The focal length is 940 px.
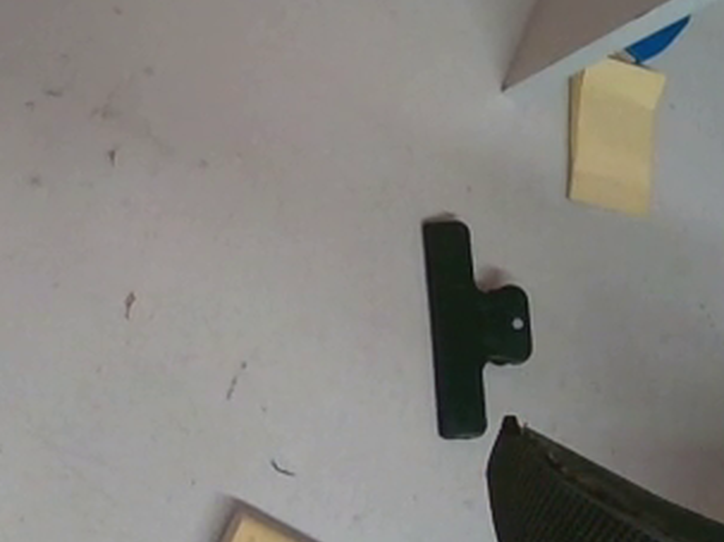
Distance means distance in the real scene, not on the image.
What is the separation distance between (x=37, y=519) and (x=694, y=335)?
35.1 centimetres

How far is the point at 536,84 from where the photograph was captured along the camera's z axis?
0.473 m

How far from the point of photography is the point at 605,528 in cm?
11.0

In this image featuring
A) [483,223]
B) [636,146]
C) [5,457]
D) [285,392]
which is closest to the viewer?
[5,457]

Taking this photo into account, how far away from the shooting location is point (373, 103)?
1.482 feet

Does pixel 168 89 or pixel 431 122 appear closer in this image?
pixel 168 89

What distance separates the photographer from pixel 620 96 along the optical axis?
1.685ft

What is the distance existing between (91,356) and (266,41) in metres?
0.164

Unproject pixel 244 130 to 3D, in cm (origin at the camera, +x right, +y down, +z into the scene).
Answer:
(-5.3, -6.2, 41.8)

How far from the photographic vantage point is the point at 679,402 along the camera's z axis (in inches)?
20.17

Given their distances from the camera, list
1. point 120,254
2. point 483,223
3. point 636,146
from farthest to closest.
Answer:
point 636,146, point 483,223, point 120,254

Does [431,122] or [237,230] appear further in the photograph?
[431,122]

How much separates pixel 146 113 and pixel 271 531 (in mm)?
184

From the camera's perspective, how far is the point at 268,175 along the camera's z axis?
16.53 inches

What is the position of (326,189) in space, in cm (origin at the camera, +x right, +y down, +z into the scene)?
(-1.7, -3.6, 43.3)

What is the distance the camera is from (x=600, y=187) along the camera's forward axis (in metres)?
0.505

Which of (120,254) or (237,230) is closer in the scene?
(120,254)

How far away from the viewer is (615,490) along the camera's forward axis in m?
0.116

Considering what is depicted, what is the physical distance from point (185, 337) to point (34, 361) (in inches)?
2.53

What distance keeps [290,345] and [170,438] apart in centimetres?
6.8

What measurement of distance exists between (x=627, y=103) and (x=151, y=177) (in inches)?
10.18

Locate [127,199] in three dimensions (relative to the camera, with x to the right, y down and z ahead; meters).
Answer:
(-0.098, -0.030, 0.386)

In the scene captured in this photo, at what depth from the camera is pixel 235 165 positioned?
0.413 meters
